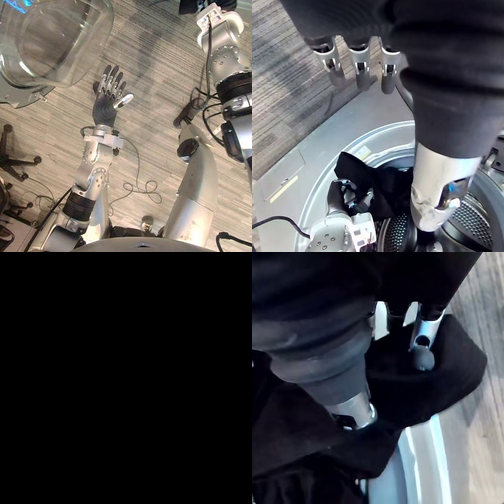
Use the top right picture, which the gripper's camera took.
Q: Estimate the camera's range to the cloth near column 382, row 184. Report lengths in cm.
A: 37.6 cm
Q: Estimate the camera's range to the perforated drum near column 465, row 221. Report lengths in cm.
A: 65.1 cm
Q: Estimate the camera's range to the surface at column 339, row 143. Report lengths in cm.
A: 46.2 cm
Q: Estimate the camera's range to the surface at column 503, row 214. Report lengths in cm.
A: 24.5 cm
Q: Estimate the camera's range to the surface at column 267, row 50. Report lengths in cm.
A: 41.5 cm
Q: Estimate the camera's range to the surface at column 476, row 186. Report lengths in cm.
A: 28.8 cm
